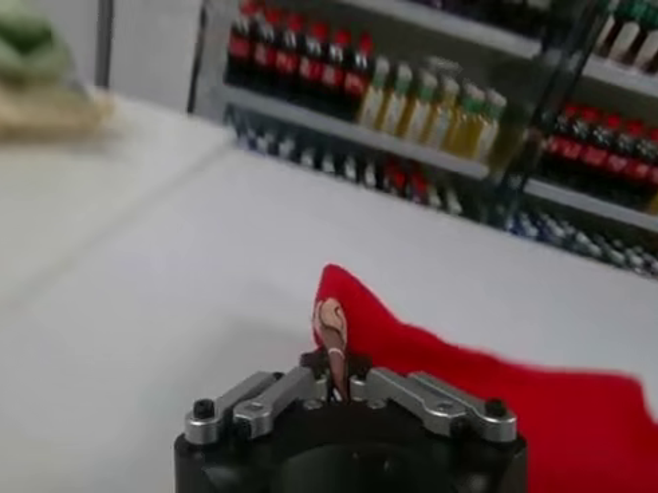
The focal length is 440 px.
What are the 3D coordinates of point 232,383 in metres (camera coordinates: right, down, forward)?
(-0.057, 0.081, 0.256)

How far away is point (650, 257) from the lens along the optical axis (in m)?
1.547

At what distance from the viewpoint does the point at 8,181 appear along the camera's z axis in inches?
14.74

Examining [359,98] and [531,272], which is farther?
[359,98]

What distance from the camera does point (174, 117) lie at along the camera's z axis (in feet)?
2.202

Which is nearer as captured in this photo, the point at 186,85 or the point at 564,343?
the point at 564,343

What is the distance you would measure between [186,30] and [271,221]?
1.773 meters

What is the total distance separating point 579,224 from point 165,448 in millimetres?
1779

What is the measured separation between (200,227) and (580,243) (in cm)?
141.9

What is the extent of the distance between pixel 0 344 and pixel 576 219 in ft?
5.973

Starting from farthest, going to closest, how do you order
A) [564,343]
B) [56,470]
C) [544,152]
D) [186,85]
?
[186,85]
[544,152]
[564,343]
[56,470]

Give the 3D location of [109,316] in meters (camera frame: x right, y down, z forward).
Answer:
(-0.139, 0.044, 0.272)

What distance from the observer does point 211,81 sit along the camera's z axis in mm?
1324

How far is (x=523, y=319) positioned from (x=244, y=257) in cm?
27.2

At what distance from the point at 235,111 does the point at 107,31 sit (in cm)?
76.1

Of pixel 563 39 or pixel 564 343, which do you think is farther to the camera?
pixel 563 39

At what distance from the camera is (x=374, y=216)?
55.5 cm

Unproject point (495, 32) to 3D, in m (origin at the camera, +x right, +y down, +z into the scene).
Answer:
(0.455, -0.586, 1.237)

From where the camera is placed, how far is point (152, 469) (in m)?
0.199

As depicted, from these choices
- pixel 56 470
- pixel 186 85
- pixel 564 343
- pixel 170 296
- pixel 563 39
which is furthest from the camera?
pixel 186 85

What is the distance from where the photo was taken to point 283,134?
61.94 inches

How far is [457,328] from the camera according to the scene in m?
0.382

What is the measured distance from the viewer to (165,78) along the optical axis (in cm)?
196.0
